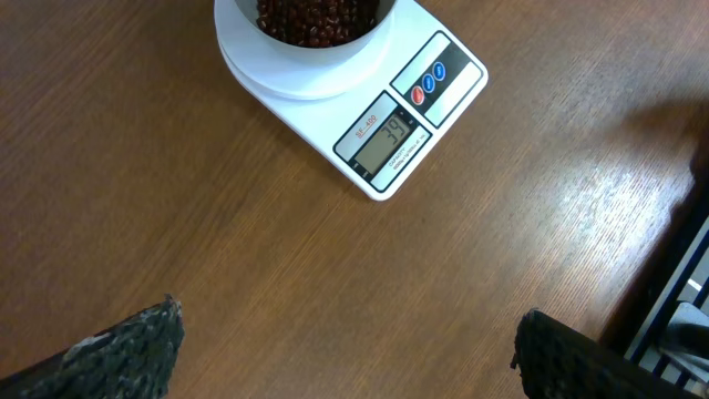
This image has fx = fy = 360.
* **the surface at (269,155) distance from viewpoint:** 31.0 cm
* **the surface at (376,246) depth value:** 30.6 cm
* **depth reading for the surface at (177,197):** 30.1 cm
* **the surface at (376,246) / the surface at (177,197) distance:** 17.2 cm
* **straight-line distance the surface at (472,55) to the surface at (550,237):** 17.3 cm
* **the surface at (660,236) distance from the surface at (606,259):** 5.7 cm
